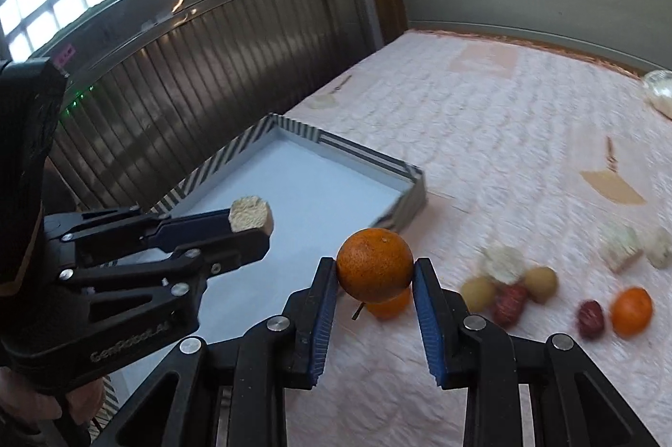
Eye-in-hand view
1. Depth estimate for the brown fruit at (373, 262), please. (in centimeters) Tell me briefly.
The brown fruit at (373, 262) appears at a camera distance of 11.1 centimeters.
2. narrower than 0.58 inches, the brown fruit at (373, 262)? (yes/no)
no
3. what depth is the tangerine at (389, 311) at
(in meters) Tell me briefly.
The depth of the tangerine at (389, 311) is 0.177 meters.
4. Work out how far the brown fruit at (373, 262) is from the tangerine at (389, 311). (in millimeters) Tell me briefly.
The distance of the brown fruit at (373, 262) from the tangerine at (389, 311) is about 83 millimeters.
